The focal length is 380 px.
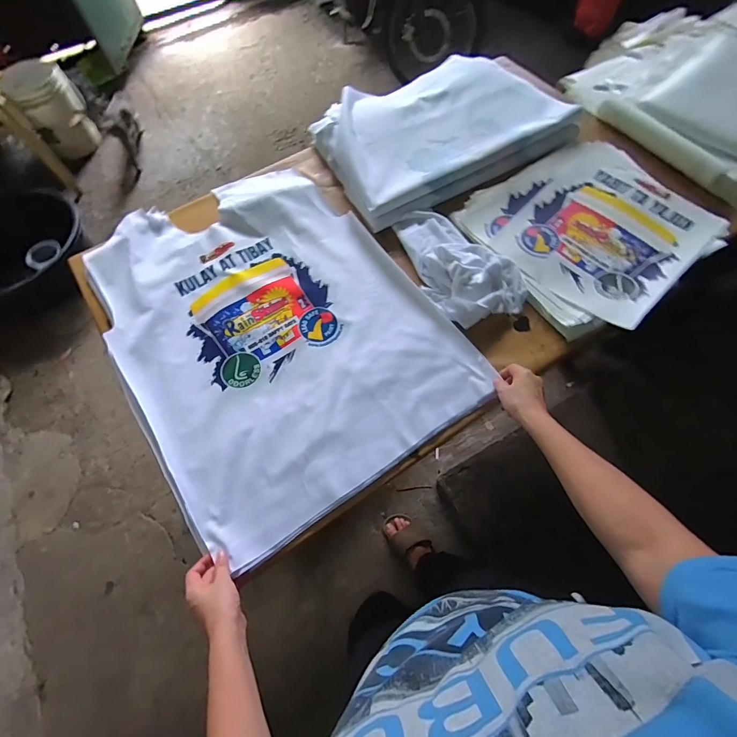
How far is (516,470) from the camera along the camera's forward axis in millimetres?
1099

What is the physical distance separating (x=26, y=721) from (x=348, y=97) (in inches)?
74.14

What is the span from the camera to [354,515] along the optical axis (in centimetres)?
125.0

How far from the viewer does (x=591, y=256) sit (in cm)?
75.4

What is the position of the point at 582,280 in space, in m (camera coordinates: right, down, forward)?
(0.409, -0.169, 0.730)

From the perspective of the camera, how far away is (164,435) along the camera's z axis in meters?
0.642

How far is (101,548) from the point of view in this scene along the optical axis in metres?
1.298

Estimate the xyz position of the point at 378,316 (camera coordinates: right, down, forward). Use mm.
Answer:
(19, -99, 725)

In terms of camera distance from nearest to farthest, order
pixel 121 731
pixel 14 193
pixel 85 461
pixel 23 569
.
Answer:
pixel 121 731 → pixel 23 569 → pixel 85 461 → pixel 14 193

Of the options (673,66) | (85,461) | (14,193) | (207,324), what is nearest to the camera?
(207,324)

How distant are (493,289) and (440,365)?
18.1 cm

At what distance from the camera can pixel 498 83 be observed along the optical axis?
0.925 metres

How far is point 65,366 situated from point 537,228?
183.1cm

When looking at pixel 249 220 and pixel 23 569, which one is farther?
pixel 23 569

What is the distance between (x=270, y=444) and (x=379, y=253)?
16.76 inches

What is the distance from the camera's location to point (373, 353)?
70.3 centimetres

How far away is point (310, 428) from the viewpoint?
2.116 feet

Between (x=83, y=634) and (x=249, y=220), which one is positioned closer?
(x=249, y=220)

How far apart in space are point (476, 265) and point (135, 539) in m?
1.422

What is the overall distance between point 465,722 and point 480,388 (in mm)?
491

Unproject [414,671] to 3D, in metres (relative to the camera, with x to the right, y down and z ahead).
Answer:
(0.036, 0.233, 0.294)

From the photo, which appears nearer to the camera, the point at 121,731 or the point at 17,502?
the point at 121,731

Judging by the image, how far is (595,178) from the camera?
2.736 ft
